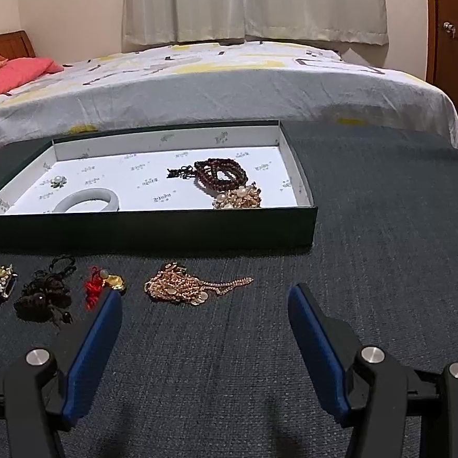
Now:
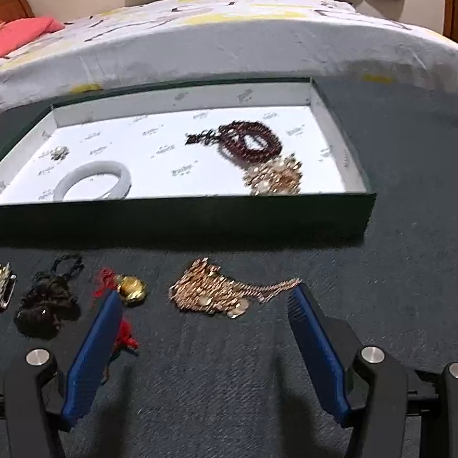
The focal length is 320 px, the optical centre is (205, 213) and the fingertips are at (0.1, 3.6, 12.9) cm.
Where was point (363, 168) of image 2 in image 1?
[311, 191]
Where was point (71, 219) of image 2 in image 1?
[67, 229]
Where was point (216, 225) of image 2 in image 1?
[187, 236]
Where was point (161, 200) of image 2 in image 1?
[144, 213]
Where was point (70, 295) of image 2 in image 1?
[64, 286]
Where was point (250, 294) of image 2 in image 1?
[210, 288]
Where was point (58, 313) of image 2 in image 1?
[52, 299]
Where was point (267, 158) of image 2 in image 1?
[233, 187]
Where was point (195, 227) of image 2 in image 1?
[170, 238]
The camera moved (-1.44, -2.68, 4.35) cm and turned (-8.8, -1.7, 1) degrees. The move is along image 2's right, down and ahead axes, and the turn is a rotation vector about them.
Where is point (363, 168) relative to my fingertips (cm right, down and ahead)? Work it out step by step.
In image 1: (311, 191)
Lens distortion: too large to triangulate
Estimated depth: about 18.8 cm
Right of the camera: about 10.2 cm
Down from the camera: about -2.9 cm
From the fingertips = (right, down, depth) - fingertips = (10.2, -2.9, 18.8) - (0.1, 3.6, 12.9) = (10.1, -6.5, 5.9) cm
Between the fingers? no
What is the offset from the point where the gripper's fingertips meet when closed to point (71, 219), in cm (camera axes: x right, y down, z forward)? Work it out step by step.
In image 1: (67, 229)
Lens distortion: significant, but it mostly cancels in the depth
Without the rotation = (67, 229) rotated by (8.8, 1.7, -1) degrees = (78, 182)
Shift in y = 182 - 219 = -37 px
Pixels from centre = 182 - 213 = -31 px
Depth = (focal length * move down - pixels from centre * move ahead) / shift = (320 * (-2.68) - (-31) * 4.35) / (-37) = (-857.6 - (-134.85)) / (-37) = -722.75 / (-37) = 19.5 cm
Right of the camera: about -8.7 cm
Down from the camera: about 0.4 cm
From the fingertips = (right, down, depth) - fingertips = (-8.7, 0.4, 19.5) - (0.1, 3.6, 12.9) = (-8.8, -3.2, 6.6) cm
Between the fingers? no
